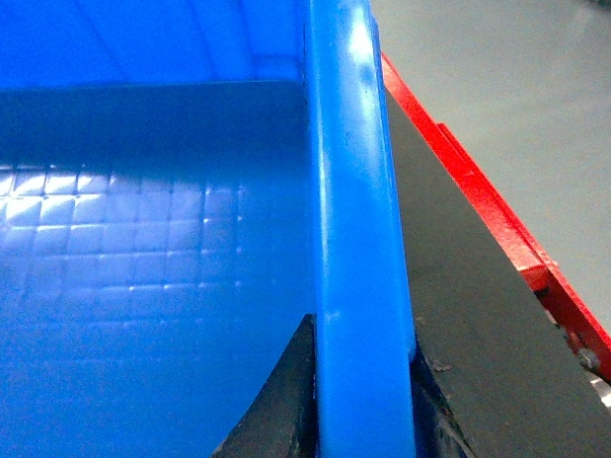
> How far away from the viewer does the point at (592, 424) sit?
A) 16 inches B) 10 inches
B
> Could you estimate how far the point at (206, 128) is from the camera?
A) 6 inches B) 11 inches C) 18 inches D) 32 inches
B
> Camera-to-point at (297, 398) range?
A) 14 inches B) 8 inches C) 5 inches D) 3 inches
D
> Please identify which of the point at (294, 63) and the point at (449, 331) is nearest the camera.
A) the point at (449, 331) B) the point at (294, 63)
B
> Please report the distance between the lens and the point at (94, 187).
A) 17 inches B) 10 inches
B
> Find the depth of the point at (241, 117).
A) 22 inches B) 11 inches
B
